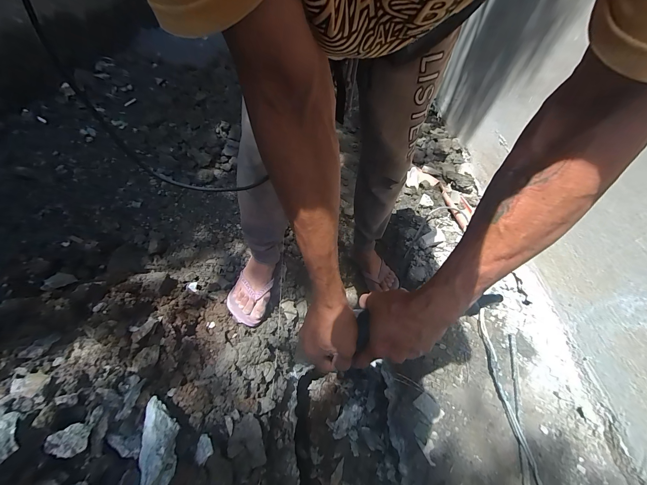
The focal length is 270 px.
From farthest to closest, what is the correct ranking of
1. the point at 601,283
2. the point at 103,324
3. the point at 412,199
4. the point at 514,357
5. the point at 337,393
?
1. the point at 412,199
2. the point at 337,393
3. the point at 514,357
4. the point at 601,283
5. the point at 103,324

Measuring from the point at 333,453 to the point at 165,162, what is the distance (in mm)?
1118

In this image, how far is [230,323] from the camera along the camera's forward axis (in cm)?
65.4

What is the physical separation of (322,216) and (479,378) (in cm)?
65.5

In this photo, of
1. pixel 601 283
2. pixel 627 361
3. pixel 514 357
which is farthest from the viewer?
pixel 514 357

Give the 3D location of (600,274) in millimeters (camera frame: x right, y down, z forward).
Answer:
(628, 73, 617)

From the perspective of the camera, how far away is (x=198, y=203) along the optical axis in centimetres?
95.1

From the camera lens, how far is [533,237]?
9.04 inches

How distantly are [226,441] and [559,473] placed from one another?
0.669 meters

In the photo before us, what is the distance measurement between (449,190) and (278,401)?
944 mm

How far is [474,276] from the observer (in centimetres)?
25.9

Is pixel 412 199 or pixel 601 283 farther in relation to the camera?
pixel 412 199

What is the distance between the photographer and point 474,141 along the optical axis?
1.151 meters

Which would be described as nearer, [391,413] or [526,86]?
[391,413]

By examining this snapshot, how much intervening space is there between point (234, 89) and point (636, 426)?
1561 mm

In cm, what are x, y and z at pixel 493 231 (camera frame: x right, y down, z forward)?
(15.1, -1.0, 24.2)

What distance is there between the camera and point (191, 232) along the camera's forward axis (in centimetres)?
86.2

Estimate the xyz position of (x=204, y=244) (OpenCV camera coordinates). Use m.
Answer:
(-0.367, 0.006, 0.839)

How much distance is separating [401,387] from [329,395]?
0.247 metres

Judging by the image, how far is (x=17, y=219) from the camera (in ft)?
2.654

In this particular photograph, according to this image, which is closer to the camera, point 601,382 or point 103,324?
point 103,324

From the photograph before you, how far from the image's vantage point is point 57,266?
0.708 metres

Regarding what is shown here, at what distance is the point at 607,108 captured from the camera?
0.591ft
